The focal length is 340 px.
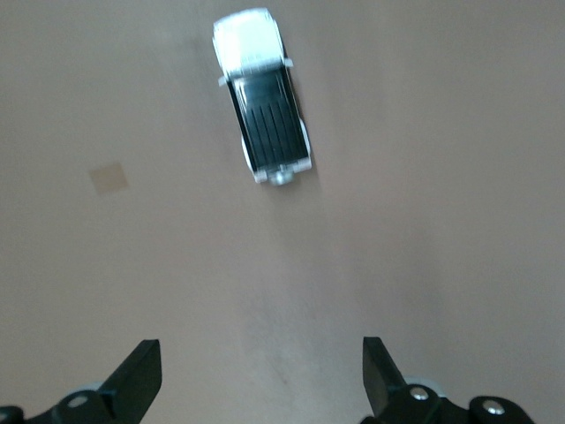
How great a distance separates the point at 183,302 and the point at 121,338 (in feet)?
0.231

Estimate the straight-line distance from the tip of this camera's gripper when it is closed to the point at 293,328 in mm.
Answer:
167

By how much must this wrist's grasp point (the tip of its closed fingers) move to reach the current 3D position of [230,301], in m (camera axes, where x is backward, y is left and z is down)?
(-0.154, 0.040, 0.018)

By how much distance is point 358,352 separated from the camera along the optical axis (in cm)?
33.0

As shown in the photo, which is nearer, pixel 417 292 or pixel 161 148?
pixel 161 148

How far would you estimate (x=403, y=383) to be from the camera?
11.5 centimetres

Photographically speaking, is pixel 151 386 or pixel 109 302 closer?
pixel 151 386

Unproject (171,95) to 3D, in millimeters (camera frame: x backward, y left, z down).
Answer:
(-288, 96, -101)

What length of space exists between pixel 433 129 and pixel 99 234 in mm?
310

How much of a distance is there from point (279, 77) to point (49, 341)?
1.045 ft

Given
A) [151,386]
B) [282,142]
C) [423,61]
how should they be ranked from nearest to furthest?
[151,386]
[282,142]
[423,61]

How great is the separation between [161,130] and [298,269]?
17.2 centimetres

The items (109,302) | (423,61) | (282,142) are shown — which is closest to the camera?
(282,142)

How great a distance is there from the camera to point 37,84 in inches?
11.17

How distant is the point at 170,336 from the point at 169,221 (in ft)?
0.366

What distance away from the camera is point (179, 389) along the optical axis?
33.2cm

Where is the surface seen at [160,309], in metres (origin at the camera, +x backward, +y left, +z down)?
(-0.318, 0.117, 0.088)

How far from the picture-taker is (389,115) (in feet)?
0.968

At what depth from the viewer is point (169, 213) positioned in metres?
0.304

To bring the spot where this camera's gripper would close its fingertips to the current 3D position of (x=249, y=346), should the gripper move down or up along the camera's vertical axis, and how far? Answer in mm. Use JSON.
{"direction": "down", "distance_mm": 63}

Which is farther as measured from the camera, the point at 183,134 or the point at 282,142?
the point at 183,134

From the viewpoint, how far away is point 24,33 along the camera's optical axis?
277 mm

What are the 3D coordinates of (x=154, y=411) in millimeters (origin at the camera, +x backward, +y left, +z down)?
(-336, 129, 193)

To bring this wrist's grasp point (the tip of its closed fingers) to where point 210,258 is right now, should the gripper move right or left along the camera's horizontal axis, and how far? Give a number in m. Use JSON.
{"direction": "left", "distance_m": 0.058}

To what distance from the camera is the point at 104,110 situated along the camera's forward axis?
288 millimetres

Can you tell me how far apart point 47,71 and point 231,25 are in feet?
0.534

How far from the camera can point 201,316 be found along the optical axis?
32.0 cm
